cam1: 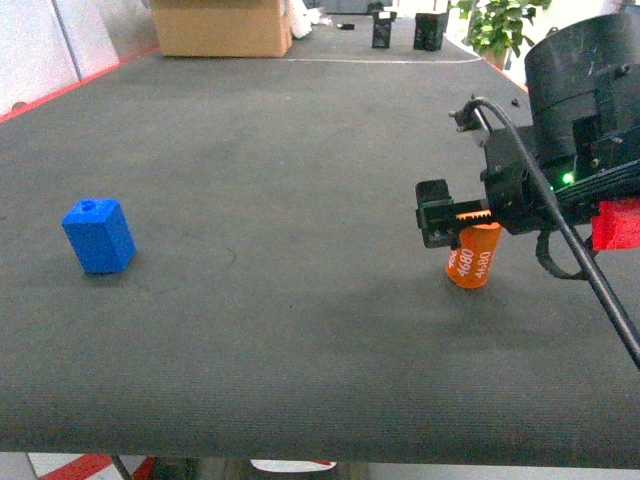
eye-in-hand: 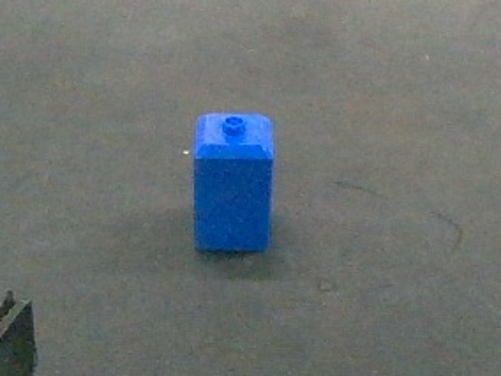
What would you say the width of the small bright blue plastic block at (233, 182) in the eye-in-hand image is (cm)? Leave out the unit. 4
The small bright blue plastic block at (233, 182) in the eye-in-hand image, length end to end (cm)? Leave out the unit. 8
